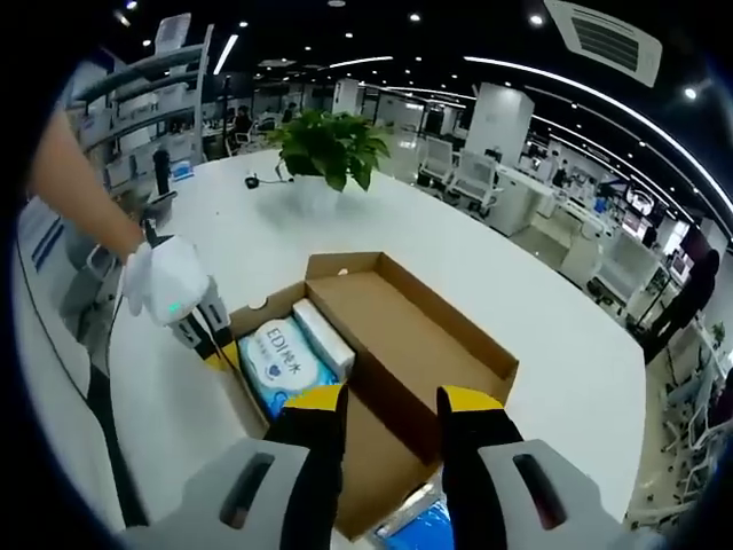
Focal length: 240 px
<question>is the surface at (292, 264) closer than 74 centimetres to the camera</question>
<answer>yes</answer>
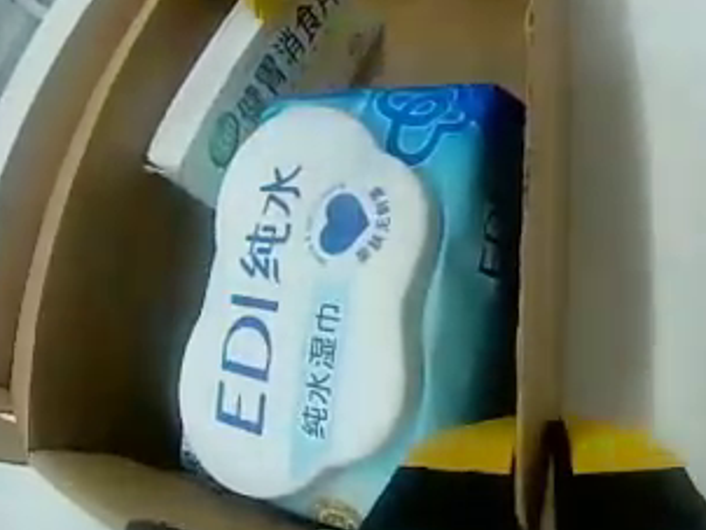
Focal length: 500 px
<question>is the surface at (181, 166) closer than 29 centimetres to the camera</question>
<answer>yes</answer>
